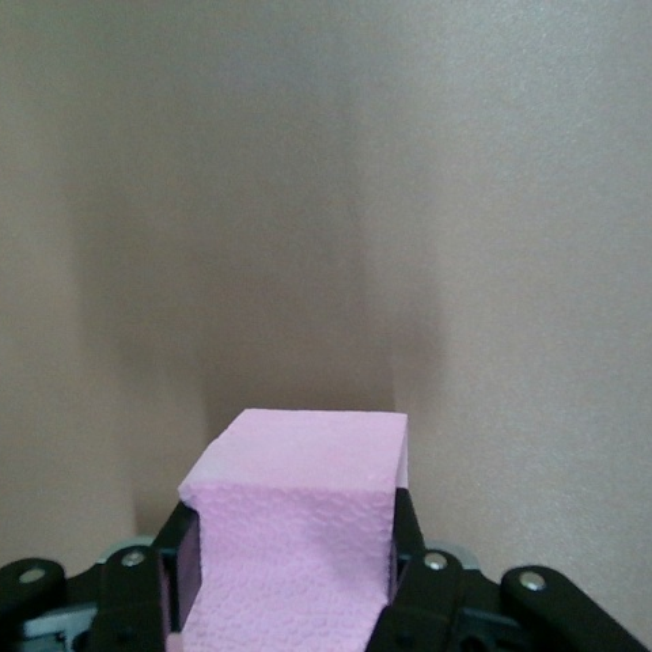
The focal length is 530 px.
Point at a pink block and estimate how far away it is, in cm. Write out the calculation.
Position in the image: (290, 492)
Endpoints: (202, 529), (391, 535)
Span in the image = sqrt((391 - 202)^2 + (535 - 529)^2) = 189 px
Actual span ≈ 4.8 cm
Depth = focal length * actual span / span in the image = 530 * 4.8 / 189 = 13.5 cm
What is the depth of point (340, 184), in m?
0.203
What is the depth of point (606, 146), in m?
0.188
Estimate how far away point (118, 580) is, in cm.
10.7
